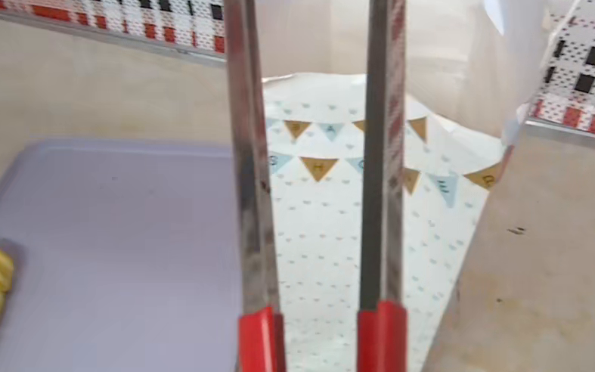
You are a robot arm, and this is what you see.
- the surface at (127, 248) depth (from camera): 0.48 m
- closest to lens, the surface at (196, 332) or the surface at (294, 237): the surface at (294, 237)
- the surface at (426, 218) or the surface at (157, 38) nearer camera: the surface at (426, 218)
